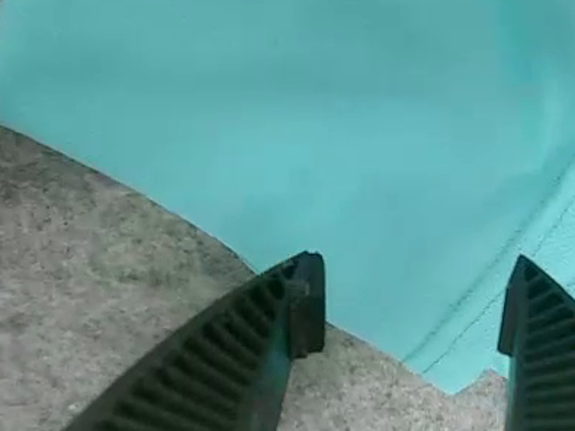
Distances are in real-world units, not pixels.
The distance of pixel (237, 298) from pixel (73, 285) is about 13 cm.
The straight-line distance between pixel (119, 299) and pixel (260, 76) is 10 cm.
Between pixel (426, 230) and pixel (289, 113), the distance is 5 cm.
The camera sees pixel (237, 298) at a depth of 12 cm.
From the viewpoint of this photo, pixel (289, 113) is 17 cm away.
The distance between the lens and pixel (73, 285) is 23 cm.
